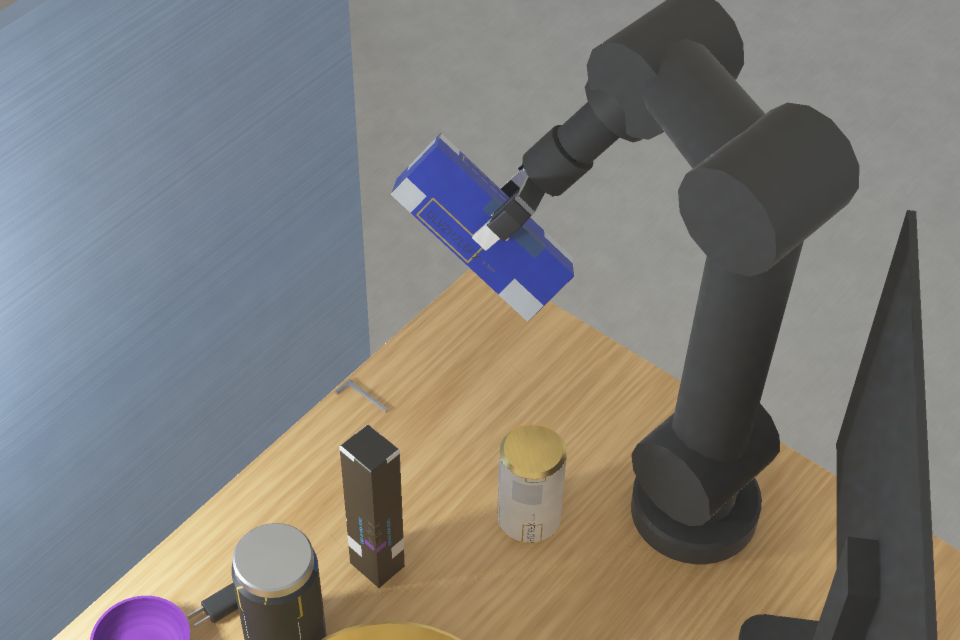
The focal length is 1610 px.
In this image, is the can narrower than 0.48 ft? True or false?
True
